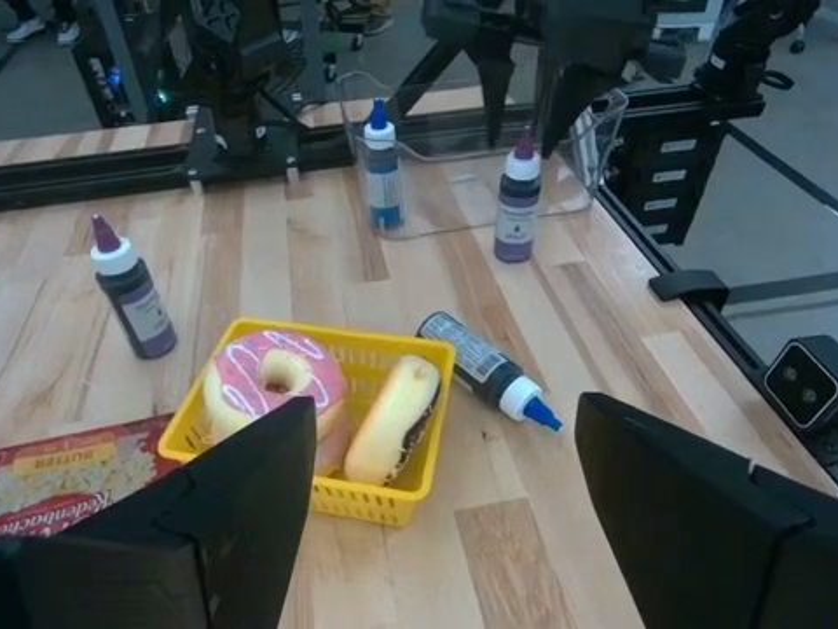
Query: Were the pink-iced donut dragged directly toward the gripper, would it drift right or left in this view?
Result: right
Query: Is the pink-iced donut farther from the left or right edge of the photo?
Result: right
